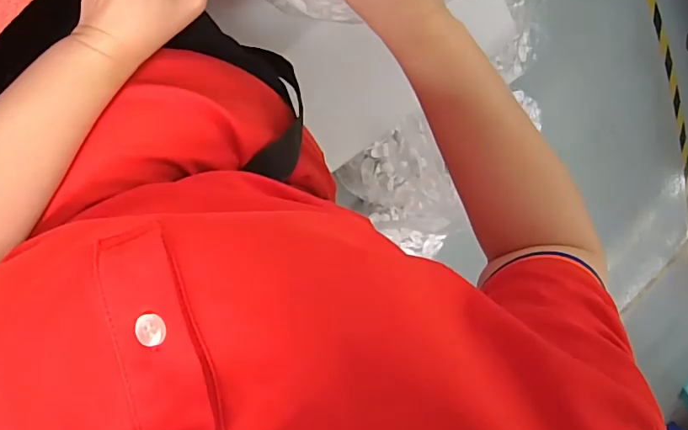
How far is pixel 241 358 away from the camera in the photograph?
0.168 meters

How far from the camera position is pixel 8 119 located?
241mm

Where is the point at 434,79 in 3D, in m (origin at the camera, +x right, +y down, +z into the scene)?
(0.060, -0.083, 0.318)

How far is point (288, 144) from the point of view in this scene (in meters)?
0.362

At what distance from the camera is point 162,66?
31.6cm

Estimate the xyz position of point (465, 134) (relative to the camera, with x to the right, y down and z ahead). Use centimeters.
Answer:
(8.1, -5.1, 33.2)

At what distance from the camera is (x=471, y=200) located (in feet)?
1.179

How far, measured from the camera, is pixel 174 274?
17.5 cm

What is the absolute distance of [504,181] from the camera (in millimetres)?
339

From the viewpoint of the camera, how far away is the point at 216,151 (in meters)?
0.314

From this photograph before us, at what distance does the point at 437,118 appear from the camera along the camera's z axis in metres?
0.338
